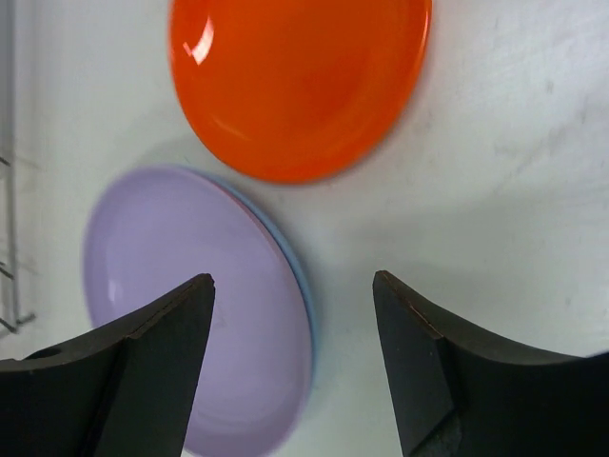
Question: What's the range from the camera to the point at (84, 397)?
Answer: 63 mm.

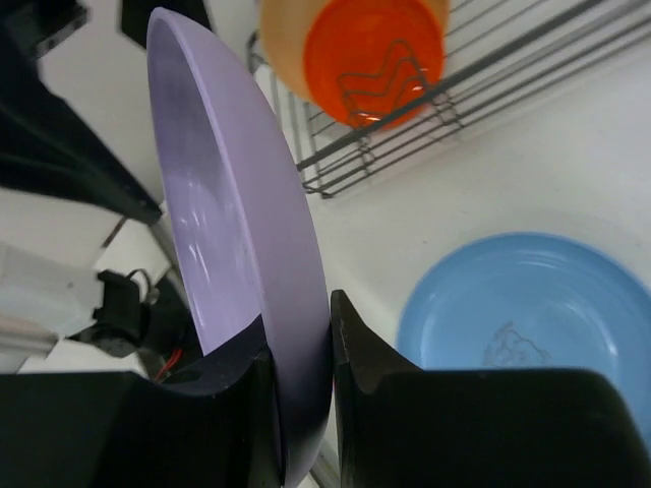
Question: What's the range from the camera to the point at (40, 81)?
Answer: 140 mm.

